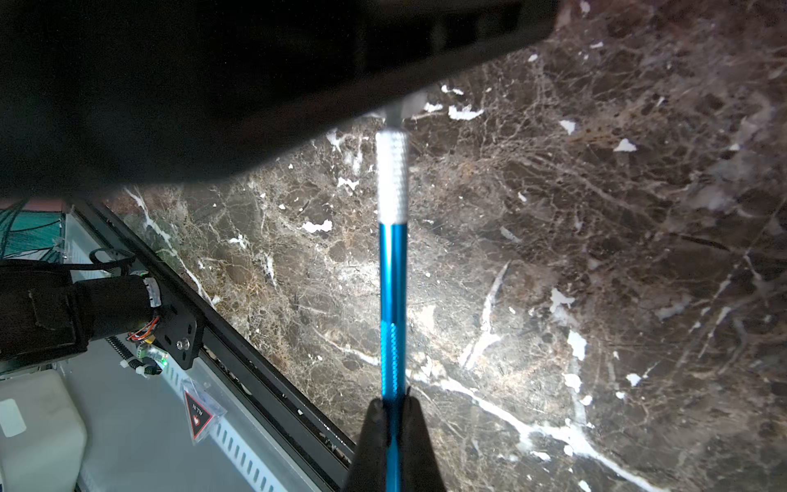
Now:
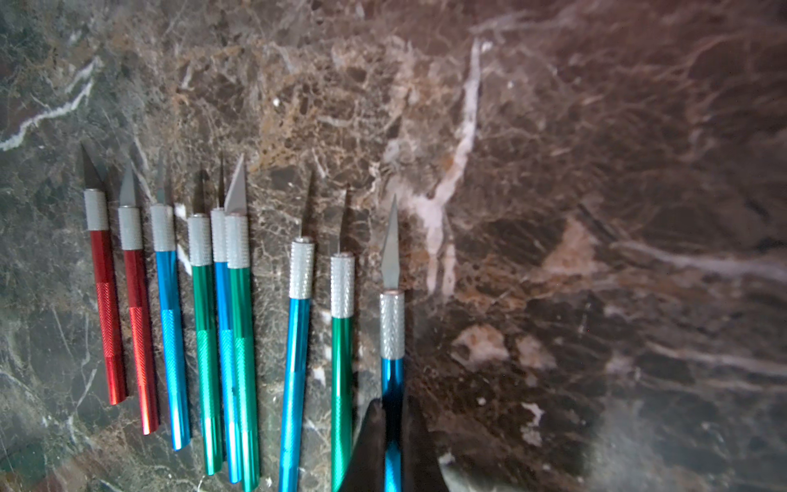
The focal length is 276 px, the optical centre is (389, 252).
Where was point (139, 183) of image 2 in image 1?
out of view
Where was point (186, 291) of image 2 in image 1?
out of view
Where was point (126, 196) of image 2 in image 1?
out of view
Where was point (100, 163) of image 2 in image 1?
out of view
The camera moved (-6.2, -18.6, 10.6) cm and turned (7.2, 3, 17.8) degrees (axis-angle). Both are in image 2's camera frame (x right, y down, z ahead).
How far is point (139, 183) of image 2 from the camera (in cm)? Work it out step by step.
Match in image 1: out of view, so can't triangulate
Depth by eye: about 14.3 cm
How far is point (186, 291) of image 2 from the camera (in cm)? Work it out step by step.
Match in image 1: out of view, so can't triangulate
Depth by eye: about 13.6 cm
